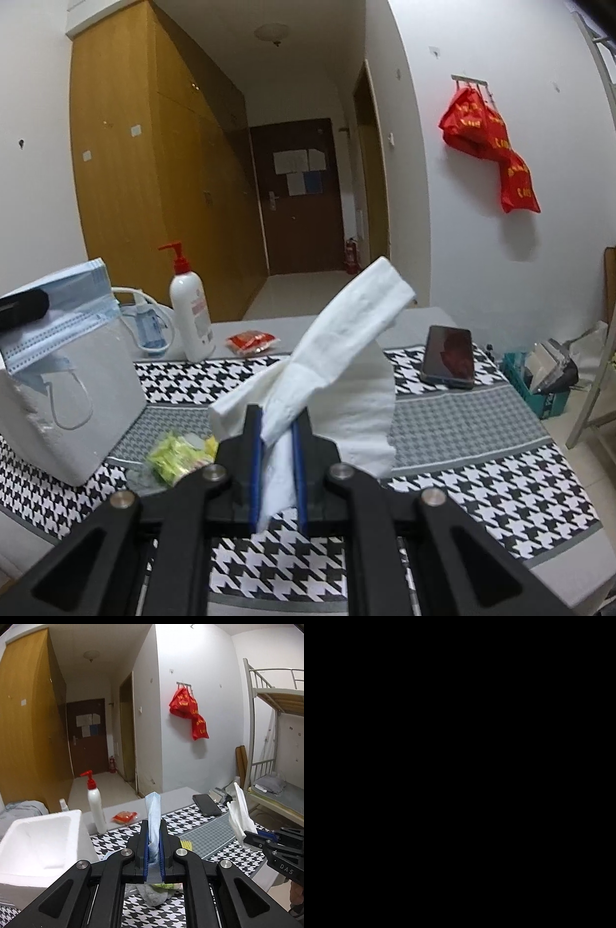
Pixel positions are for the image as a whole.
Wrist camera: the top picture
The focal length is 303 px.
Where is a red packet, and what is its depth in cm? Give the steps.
Location: (252, 341)
Edges: (231, 349), (273, 335)
Span in pixels = √((273 - 231)² + (349 - 335)²) = 44 px
True span ≈ 7.6 cm
Depth = focal length · true span / span in pixels = 303 · 7.6 / 44 = 52.3 cm
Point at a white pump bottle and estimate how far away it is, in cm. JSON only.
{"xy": [189, 320], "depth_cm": 46.6}
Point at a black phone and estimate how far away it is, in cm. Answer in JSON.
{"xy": [448, 356], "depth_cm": 38.3}
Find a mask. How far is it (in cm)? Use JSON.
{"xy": [68, 315], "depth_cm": 15.8}
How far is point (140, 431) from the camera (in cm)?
34.5
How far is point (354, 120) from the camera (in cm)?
233.8
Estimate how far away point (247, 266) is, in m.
3.030
